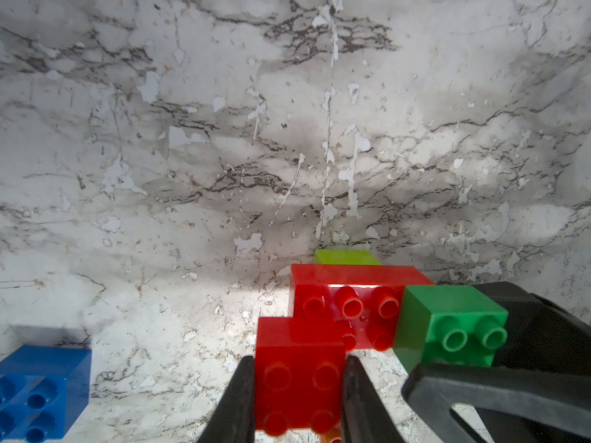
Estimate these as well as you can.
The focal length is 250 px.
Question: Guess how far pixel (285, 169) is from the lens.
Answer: 134mm

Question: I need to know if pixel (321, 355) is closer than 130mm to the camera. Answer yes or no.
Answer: Yes

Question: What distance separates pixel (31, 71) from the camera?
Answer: 108mm

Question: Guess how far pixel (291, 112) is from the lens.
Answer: 130mm

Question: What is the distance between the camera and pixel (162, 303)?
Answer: 133mm

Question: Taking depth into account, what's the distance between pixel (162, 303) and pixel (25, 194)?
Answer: 78mm

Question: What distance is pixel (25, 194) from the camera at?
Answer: 114mm

